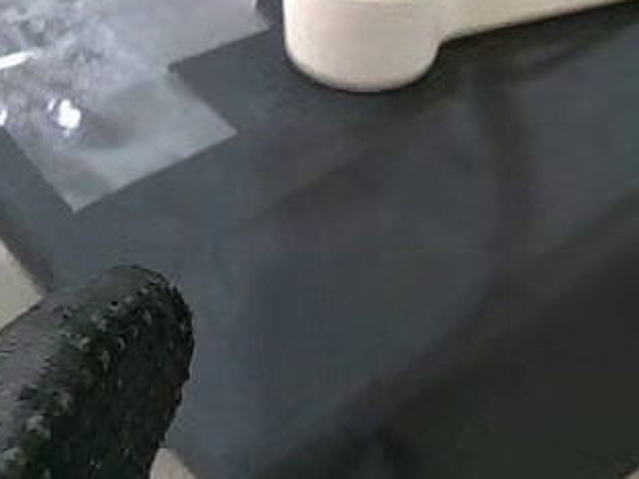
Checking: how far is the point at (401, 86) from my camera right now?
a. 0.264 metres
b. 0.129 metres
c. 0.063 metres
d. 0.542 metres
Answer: a
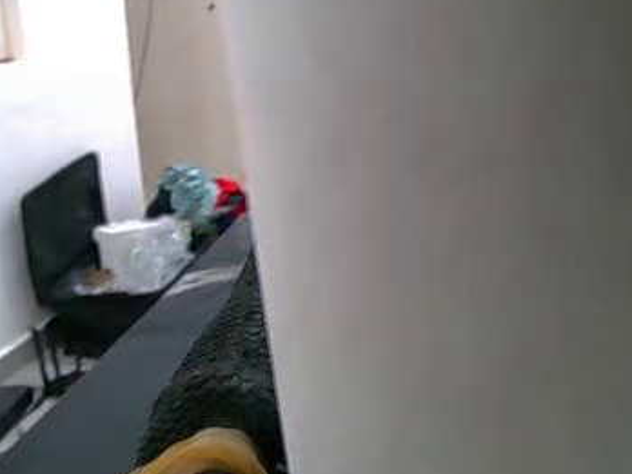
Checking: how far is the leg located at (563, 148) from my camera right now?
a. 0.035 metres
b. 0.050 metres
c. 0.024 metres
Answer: b
